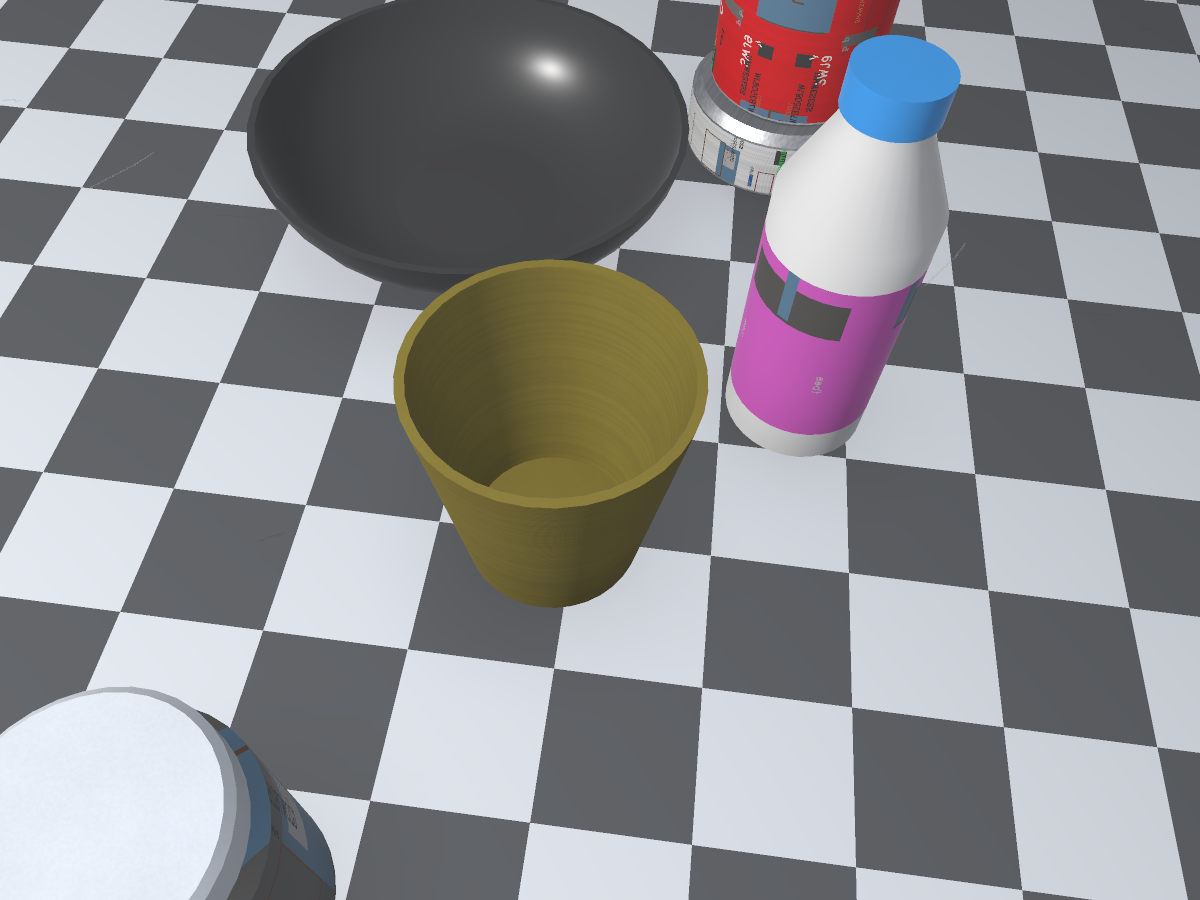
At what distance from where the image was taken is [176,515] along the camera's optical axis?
34.8 centimetres

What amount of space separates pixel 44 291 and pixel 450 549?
0.706ft

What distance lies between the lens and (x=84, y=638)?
1.053 ft

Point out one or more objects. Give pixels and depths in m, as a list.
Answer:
- bowl (467, 138): 0.462 m
- bottle (844, 251): 0.284 m

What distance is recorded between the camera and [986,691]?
32.2 cm

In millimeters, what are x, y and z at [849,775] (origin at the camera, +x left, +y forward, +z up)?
(-79, 305, -103)

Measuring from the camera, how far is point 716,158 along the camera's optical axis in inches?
17.56

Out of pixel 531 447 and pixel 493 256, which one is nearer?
pixel 531 447

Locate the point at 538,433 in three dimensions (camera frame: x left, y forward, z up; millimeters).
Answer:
(22, 352, 6)

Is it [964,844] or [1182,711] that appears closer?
[964,844]

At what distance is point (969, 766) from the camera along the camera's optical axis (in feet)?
1.009

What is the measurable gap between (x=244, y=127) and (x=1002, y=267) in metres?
0.362

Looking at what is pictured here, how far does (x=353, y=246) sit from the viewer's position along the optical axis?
405 millimetres

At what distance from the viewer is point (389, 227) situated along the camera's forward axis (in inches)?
16.78

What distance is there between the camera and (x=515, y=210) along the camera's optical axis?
43.6 centimetres

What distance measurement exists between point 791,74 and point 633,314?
16.7 centimetres

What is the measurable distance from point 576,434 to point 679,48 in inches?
10.63
